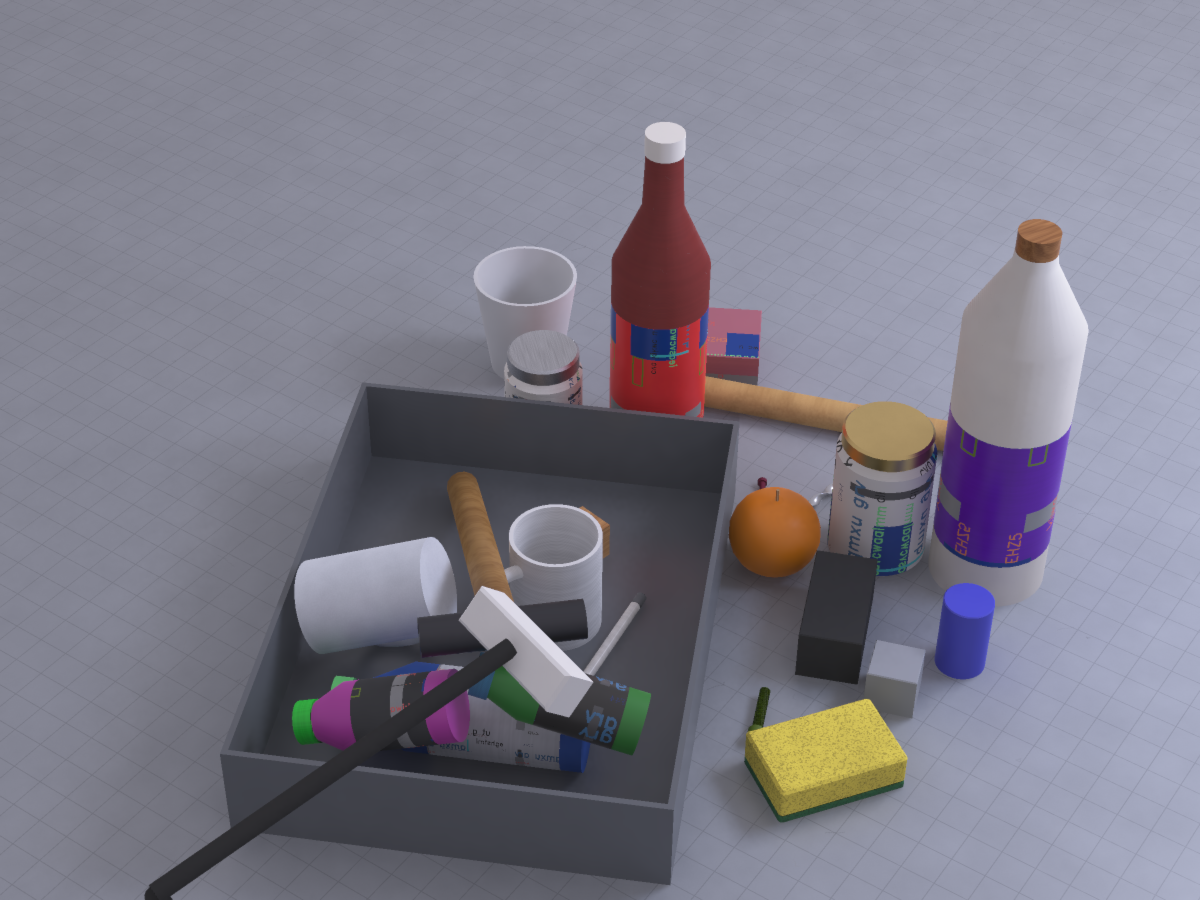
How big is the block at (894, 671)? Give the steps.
Physical span ≈ 4.8 cm
Edges: (886, 712), (900, 645)
Span in pixels = sqrt((900 - 886)^2 + (712 - 645)^2) = 68 px
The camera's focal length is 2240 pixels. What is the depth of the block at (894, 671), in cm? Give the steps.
Depth = focal length * physical span / span in pixels = 2240 * 4.8 / 68 = 158.1 cm
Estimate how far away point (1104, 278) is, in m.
2.020
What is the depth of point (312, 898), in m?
1.472
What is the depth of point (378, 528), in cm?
174.8
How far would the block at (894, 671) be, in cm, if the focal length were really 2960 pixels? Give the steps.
Depth = focal length * physical span / span in pixels = 2960 * 4.8 / 68 = 208.9 cm
